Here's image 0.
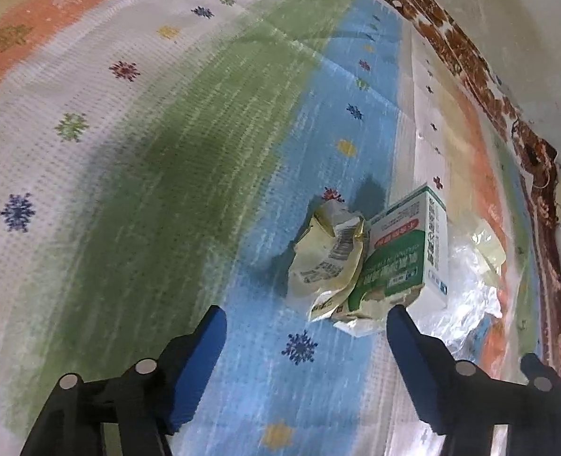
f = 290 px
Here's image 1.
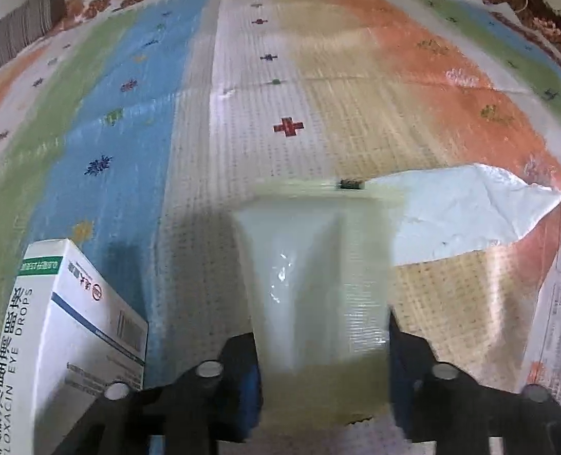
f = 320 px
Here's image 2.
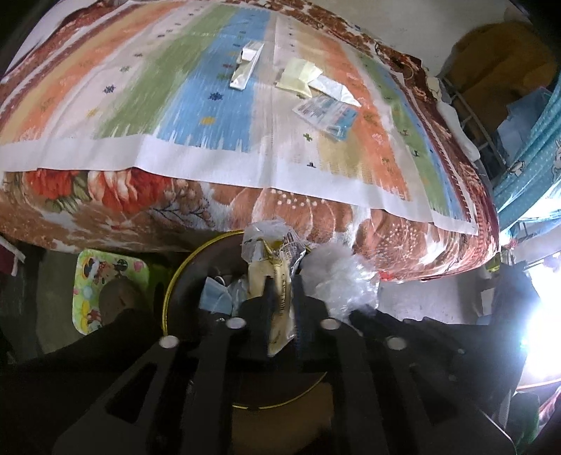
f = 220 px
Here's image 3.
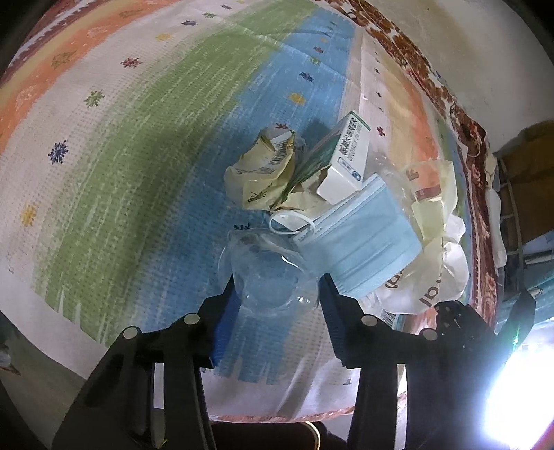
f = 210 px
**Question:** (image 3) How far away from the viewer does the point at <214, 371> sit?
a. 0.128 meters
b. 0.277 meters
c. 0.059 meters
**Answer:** a. 0.128 meters

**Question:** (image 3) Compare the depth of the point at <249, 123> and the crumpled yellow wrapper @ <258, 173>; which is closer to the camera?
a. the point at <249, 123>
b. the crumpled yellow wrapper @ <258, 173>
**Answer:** b. the crumpled yellow wrapper @ <258, 173>

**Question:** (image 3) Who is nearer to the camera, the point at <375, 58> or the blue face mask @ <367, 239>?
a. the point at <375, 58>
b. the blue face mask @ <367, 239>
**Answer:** b. the blue face mask @ <367, 239>

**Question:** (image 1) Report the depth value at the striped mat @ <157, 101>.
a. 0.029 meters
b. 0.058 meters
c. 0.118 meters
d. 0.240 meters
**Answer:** d. 0.240 meters

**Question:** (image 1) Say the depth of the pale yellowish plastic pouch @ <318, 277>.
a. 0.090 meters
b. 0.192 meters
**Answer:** a. 0.090 meters

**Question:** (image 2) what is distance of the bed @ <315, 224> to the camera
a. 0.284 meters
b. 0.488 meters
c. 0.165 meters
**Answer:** a. 0.284 meters

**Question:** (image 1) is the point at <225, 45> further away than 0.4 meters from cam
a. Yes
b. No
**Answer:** b. No

